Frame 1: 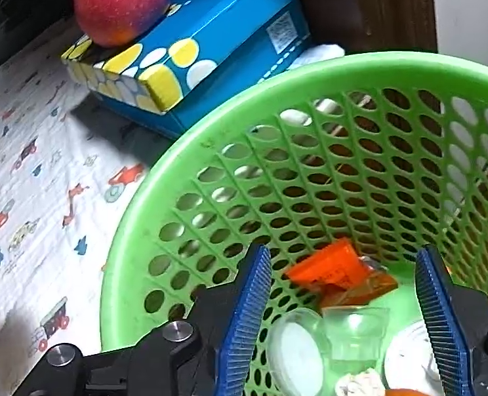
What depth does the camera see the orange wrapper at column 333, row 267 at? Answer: Looks like 13.1 inches.
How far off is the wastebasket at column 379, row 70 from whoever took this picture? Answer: Its depth is about 9.2 inches.
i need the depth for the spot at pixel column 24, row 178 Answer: About 17.5 inches.
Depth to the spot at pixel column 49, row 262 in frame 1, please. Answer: Somewhere near 12.9 inches.
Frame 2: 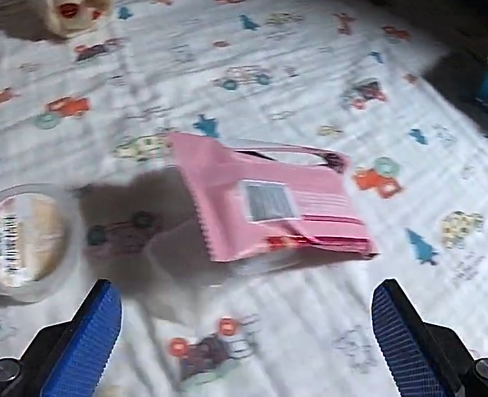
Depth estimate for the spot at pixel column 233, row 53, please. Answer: Roughly 14.9 inches.
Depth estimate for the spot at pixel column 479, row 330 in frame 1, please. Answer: Looks like 2.9 inches.
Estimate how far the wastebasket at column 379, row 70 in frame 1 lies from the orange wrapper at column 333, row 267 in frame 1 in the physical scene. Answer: Around 6.7 inches, point to point.
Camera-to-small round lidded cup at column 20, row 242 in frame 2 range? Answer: Somewhere near 8.2 inches.
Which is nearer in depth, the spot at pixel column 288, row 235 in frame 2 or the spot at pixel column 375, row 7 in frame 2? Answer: The spot at pixel column 288, row 235 in frame 2 is nearer.
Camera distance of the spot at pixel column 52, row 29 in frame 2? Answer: The camera is 13.5 inches from the spot at pixel column 52, row 29 in frame 2.
